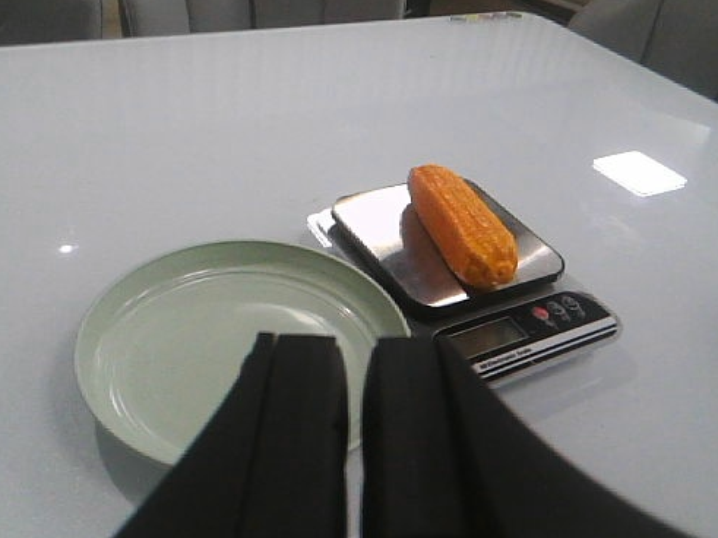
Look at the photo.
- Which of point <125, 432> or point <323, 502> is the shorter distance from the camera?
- point <323, 502>
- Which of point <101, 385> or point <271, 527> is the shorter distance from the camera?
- point <271, 527>
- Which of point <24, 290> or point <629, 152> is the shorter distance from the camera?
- point <24, 290>
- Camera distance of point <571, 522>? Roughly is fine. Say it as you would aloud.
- seven centimetres
